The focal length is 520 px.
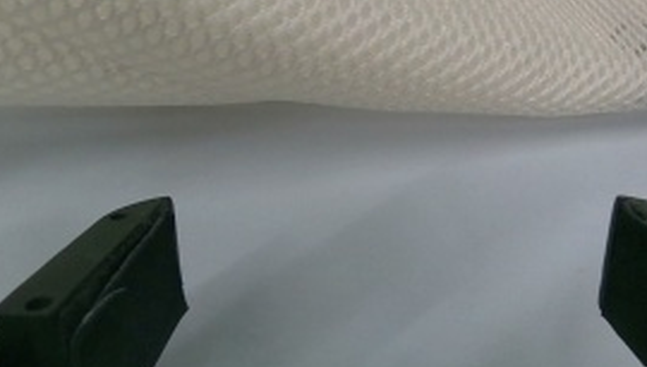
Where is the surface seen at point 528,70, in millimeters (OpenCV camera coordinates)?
(58, -32, 146)

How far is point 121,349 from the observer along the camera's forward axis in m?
0.07

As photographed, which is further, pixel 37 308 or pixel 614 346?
pixel 614 346

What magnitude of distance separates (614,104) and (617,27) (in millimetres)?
26

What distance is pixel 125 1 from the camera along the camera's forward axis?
11.3 cm

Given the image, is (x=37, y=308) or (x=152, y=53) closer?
(x=37, y=308)

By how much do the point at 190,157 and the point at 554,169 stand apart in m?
0.10

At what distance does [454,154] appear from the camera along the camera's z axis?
14.8 cm

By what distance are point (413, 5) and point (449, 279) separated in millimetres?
73

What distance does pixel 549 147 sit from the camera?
152mm

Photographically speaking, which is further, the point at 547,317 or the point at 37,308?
the point at 547,317

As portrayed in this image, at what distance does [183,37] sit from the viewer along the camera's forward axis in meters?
0.12

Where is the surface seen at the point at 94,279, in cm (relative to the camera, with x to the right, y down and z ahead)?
(-3.1, 1.3, 7.0)

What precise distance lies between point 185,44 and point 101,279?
66 mm

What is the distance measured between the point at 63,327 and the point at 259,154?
8.4 centimetres

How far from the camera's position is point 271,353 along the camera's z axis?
0.405 feet

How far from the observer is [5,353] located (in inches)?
2.49

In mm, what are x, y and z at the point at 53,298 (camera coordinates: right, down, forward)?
(-33, 14, 65)

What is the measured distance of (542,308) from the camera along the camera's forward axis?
134 millimetres

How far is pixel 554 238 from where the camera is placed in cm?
14.1

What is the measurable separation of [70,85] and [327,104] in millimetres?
66
